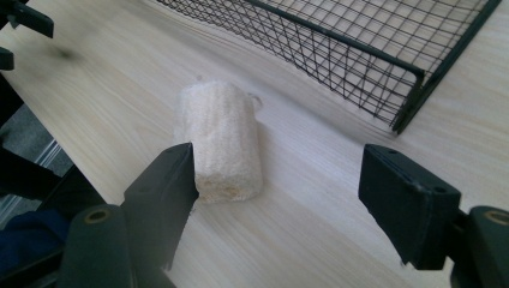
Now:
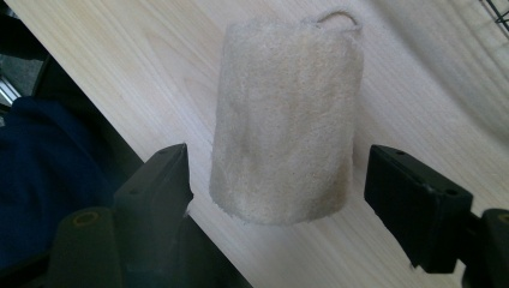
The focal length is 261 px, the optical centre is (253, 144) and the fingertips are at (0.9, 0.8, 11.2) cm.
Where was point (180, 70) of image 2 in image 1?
[156, 144]
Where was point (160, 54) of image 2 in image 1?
[143, 137]
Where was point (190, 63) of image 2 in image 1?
[162, 138]
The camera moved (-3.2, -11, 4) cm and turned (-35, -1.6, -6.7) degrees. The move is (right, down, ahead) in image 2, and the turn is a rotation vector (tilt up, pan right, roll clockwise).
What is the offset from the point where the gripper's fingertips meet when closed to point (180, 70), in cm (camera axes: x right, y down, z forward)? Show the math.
Match in image 1: (156, 144)
Lens distortion: small
Without the rotation = (156, 144) rotated by (35, 1.6, 6.7) degrees = (154, -53)
Shift in y = -53 − 70 = -123 px
Pixels from centre = -53 − 144 = -197 px
Depth = (focal length × move down − pixels from centre × move ahead) ÷ shift = (261 × (-11) − (-197) × 4) ÷ (-123) = (-2871 − (-788)) ÷ (-123) = -2083 ÷ (-123) = 16.9 cm
Right of the camera = (x − centre x) × depth ÷ focal length = (180 − 253) × 16.9 ÷ 261 = -4.7 cm
Down from the camera = (y − centre y) × depth ÷ focal length = (70 − 144) × 16.9 ÷ 261 = -4.8 cm
Offset = (right, down, depth) − fingertips = (-4.7, -4.8, 16.9) − (0.9, 0.8, 11.2) = (-5.6, -5.6, 5.7) cm
Between the fingers? no
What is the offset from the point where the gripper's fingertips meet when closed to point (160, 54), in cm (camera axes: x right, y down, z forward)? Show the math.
Match in image 1: (143, 137)
Lens distortion: small
Without the rotation = (143, 137) rotated by (35, 1.6, 6.7) degrees = (137, -65)
Shift in y = -65 − 54 = -119 px
Pixels from centre = -65 − 144 = -209 px
Depth = (focal length × move down − pixels from centre × move ahead) ÷ shift = (261 × (-11) − (-209) × 4) ÷ (-119) = (-2871 − (-836)) ÷ (-119) = -2035 ÷ (-119) = 17.1 cm
Right of the camera = (x − centre x) × depth ÷ focal length = (160 − 253) × 17.1 ÷ 261 = -6.1 cm
Down from the camera = (y − centre y) × depth ÷ focal length = (54 − 144) × 17.1 ÷ 261 = -5.9 cm
Offset = (right, down, depth) − fingertips = (-6.1, -5.9, 17.1) − (0.9, 0.8, 11.2) = (-7.0, -6.7, 5.9) cm
Between the fingers? no
